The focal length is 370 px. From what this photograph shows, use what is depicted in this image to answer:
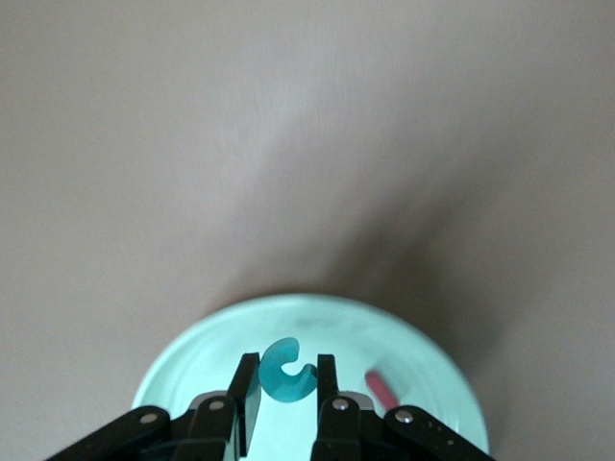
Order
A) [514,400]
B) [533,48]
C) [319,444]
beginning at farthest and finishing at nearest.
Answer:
[514,400]
[533,48]
[319,444]

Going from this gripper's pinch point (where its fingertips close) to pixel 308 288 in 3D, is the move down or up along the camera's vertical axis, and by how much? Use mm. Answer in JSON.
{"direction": "up", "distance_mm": 32}

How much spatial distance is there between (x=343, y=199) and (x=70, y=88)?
0.154m

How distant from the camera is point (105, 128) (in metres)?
0.196

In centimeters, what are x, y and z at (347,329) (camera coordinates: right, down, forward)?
(2.0, 5.1, 19.8)

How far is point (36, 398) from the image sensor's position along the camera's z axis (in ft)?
0.741

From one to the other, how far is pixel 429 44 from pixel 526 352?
0.175m

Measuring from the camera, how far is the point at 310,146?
0.194 m

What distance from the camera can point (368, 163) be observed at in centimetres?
19.4

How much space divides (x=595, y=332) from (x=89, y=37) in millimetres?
313

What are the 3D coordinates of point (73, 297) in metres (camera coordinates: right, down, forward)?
(-0.137, 0.036, 0.213)

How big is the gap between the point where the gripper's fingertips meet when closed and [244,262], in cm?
6.7

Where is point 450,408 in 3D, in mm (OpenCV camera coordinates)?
(75, 94, 199)

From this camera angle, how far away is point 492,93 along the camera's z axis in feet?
0.610

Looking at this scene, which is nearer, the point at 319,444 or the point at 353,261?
the point at 319,444

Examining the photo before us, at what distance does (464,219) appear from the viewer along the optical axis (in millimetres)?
197

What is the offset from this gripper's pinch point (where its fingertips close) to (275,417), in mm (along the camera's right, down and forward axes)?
(-10, 44, 50)

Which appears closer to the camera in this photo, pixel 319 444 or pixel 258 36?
pixel 319 444

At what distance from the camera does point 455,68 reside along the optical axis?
185 mm

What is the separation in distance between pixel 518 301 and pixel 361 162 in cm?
11.6

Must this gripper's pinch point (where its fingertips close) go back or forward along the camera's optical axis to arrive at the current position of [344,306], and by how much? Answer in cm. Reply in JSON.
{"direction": "forward", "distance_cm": 2.1}

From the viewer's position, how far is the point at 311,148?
0.636ft

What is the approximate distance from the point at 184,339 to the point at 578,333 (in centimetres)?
21.6

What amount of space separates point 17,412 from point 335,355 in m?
0.200

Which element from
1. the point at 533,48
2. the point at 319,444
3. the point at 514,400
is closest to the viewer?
the point at 319,444

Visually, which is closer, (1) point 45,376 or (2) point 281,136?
(2) point 281,136

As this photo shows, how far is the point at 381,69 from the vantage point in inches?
7.32
